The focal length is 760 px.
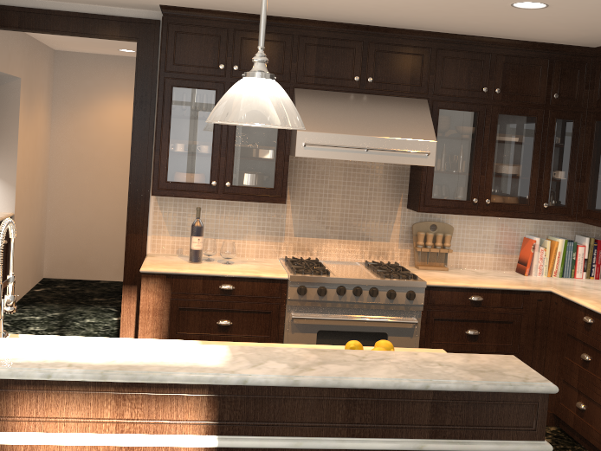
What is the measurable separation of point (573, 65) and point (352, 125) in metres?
1.72

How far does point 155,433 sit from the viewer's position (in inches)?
86.9

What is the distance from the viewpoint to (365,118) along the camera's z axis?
5040 mm

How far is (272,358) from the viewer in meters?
2.39

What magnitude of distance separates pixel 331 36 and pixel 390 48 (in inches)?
16.4

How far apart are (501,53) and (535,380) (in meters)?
3.45

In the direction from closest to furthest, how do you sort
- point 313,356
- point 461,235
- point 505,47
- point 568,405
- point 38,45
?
point 313,356 < point 568,405 < point 505,47 < point 461,235 < point 38,45

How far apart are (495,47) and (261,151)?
1.80 metres

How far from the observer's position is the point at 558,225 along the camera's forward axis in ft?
19.0

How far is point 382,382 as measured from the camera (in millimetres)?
2261

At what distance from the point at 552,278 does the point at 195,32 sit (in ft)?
10.1

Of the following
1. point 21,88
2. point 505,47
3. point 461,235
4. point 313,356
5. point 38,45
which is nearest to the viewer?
point 313,356

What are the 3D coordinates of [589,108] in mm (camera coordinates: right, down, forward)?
(2069, -837, 5417)

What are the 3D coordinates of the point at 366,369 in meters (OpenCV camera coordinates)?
(0.20, 0.44, 2.35)

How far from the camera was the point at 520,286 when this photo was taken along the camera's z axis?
17.0 feet

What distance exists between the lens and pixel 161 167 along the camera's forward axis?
5082mm

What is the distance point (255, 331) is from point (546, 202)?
7.39ft

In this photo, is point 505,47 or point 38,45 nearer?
point 505,47

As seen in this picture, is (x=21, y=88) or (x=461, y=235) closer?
(x=461, y=235)

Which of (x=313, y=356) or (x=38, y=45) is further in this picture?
(x=38, y=45)

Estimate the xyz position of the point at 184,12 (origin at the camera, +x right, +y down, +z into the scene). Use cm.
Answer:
(-76, -140, 498)

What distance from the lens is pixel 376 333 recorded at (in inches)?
200

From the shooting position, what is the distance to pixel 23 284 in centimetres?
783
